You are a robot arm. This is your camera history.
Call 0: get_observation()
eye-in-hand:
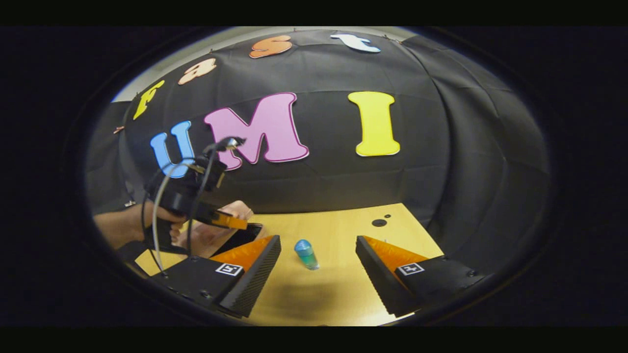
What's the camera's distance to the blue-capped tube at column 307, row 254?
Around 0.293 m
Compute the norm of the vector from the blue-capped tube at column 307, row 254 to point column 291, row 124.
Around 0.420 m
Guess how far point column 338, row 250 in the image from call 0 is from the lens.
Around 0.404 m
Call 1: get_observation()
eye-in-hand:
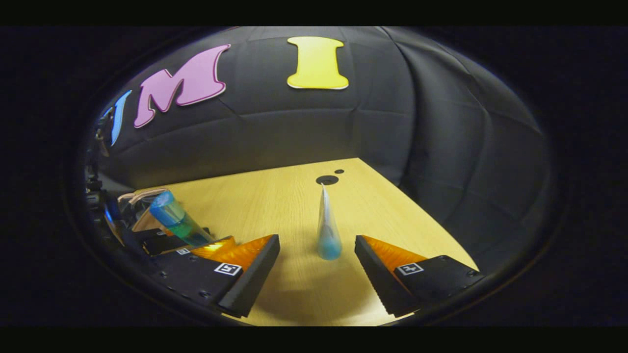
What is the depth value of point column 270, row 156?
Around 0.423 m
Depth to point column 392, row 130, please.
Around 0.426 m
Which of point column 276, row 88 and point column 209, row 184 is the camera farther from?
Point column 209, row 184
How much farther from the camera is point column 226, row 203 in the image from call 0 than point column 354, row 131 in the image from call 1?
0.207 m
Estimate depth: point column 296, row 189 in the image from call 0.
Around 0.565 m
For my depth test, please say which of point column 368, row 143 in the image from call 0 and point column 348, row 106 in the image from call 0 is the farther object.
Point column 368, row 143 in the image from call 0
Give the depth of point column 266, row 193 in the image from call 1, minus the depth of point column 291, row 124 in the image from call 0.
-0.116 m
